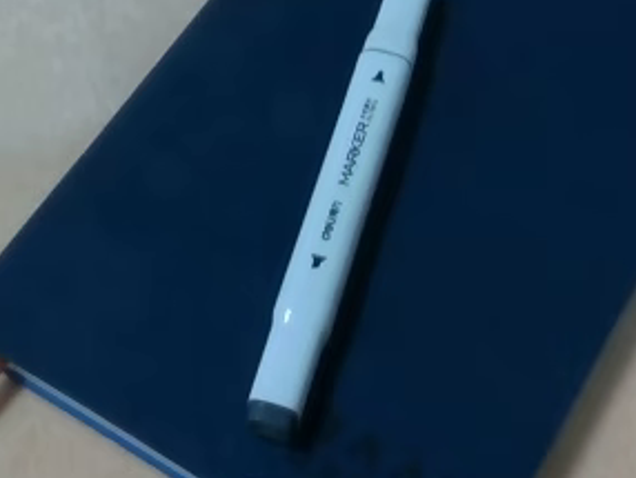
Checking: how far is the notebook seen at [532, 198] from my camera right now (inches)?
14.9 in.
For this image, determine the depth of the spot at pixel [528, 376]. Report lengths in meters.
About 0.353 m from the camera.
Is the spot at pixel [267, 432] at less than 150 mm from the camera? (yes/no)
No.
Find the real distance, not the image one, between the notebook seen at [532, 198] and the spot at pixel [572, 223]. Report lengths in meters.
The distance is about 0.013 m.
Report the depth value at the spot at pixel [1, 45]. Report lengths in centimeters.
I'd estimate 40.9 cm.
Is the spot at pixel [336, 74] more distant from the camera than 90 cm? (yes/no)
No.
